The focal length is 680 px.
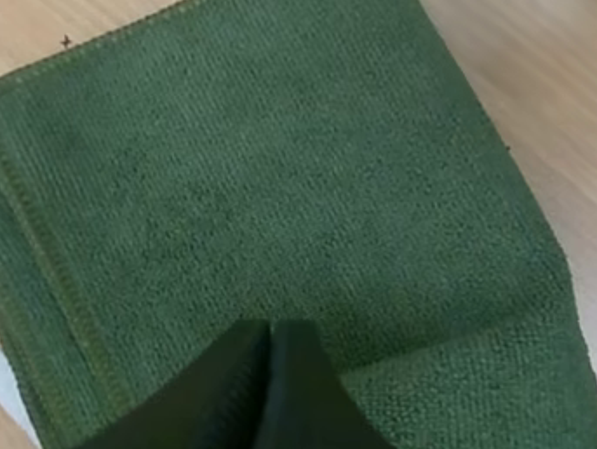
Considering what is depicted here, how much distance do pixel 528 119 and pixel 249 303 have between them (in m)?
0.127

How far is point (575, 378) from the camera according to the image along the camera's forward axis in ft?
0.637

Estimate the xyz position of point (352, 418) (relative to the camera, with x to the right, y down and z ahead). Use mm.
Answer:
(7, 25, 89)

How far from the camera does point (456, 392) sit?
188mm

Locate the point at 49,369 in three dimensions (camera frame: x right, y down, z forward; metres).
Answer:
(-0.083, 0.049, 0.237)

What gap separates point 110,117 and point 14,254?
0.192ft

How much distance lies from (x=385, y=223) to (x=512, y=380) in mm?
60

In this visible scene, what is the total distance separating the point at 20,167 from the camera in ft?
0.749

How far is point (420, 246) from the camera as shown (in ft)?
0.694

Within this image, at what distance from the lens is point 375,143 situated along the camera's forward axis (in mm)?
218

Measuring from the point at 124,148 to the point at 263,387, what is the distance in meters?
0.139

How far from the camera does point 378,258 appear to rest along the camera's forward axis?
21.3 cm

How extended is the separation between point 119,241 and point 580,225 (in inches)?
6.44

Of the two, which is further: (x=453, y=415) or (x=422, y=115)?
(x=422, y=115)

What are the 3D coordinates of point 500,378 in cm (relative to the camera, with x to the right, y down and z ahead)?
(5.7, 4.3, 18.9)

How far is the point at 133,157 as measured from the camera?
228 millimetres

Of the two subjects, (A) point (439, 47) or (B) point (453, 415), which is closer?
(B) point (453, 415)

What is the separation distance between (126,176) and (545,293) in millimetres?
139

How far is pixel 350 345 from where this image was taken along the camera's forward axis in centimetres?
21.1

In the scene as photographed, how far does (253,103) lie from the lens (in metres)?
0.225
